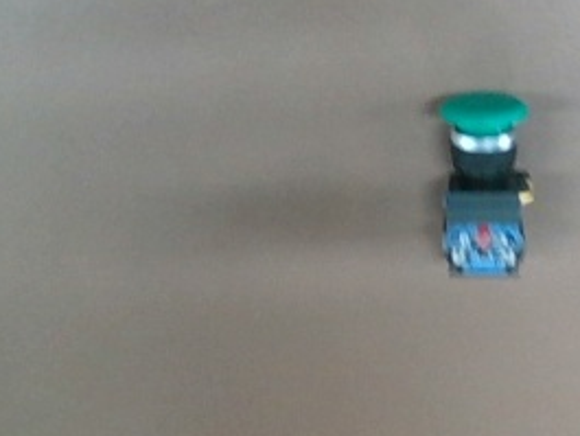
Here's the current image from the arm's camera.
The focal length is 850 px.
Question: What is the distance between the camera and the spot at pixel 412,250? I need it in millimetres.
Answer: 404 millimeters

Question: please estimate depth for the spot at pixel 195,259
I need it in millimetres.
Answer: 430 millimeters

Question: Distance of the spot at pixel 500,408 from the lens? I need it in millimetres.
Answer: 423 millimeters

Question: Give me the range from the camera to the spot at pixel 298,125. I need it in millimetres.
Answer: 395 millimeters

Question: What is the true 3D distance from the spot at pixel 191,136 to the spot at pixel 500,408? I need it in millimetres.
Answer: 202 millimeters

